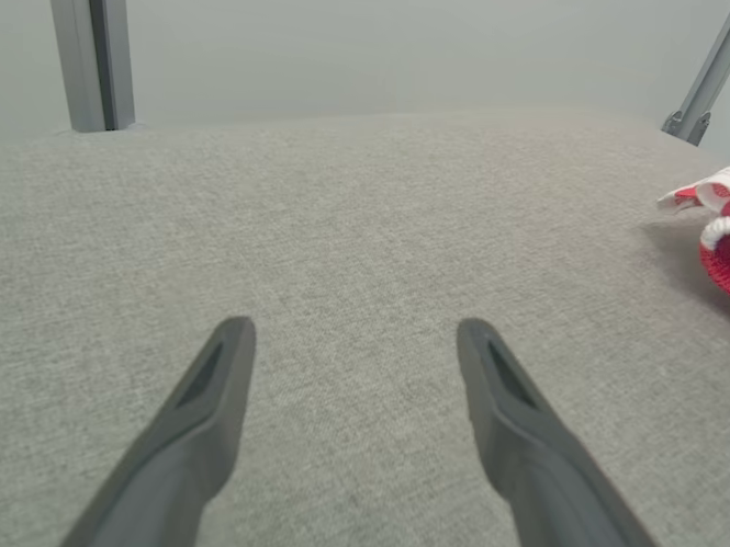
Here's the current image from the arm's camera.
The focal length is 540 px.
How far is the surface at (92, 160) from me, looking through this camera?
A: 0.248 metres B: 0.118 metres C: 0.056 metres
Answer: A
How far is the surface at (138, 255) from me, looking through this camera?
A: 0.332 metres B: 0.190 metres
Answer: B
Tell me the distance between the camera and the surface at (121, 430).
A: 0.013 metres B: 0.133 metres C: 0.062 metres D: 0.029 metres
Answer: B
Could you check if the surface at (572, 40) is closer to the camera than 1.3 metres?
A: No B: Yes
Answer: B
